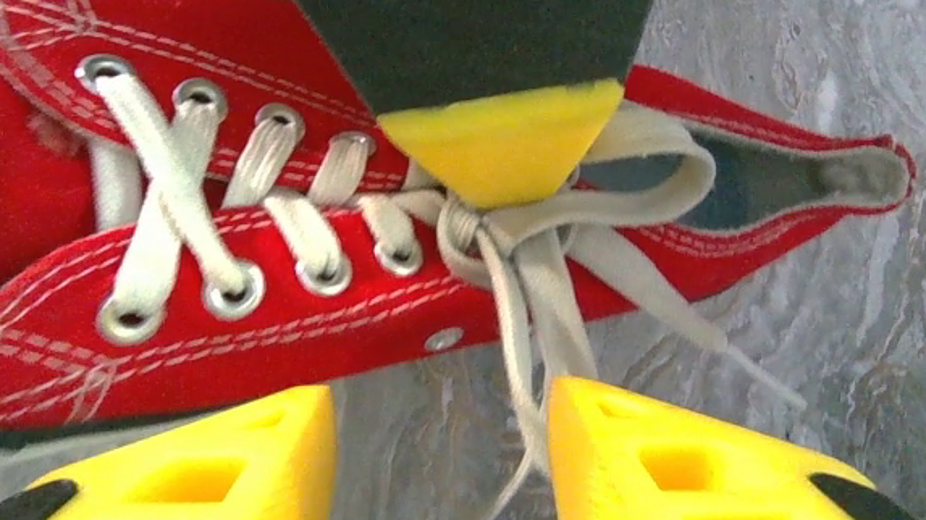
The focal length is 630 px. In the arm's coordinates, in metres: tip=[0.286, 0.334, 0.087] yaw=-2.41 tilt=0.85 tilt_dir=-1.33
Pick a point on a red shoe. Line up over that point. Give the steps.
Red shoe: at (312, 294)
Spot straight below the gripper: (310, 393)
Gap right in the picture: about -0.014 m
Gap up in the picture: about 0.018 m
Picture right, in the arm's axes = (cos(yaw), sin(yaw)) = (cos(-2.41), sin(-2.41)) = (-0.744, -0.668)
Picture up, in the arm's axes = (-sin(yaw), cos(yaw)) = (0.668, -0.744)
Move = gap right * picture right + gap up * picture up = -0.014 * (-0.744, -0.668) + 0.018 * (0.668, -0.744) = (0.022, -0.004) m
Goal = tip + move = (0.286, 0.334) + (0.022, -0.004) = (0.308, 0.330) m
Distance to move = sqrt(0.022^2 + (-0.004)^2) = 0.022 m
Lined up before the move (within 0.02 m)? 0.022 >= 0.02, so no
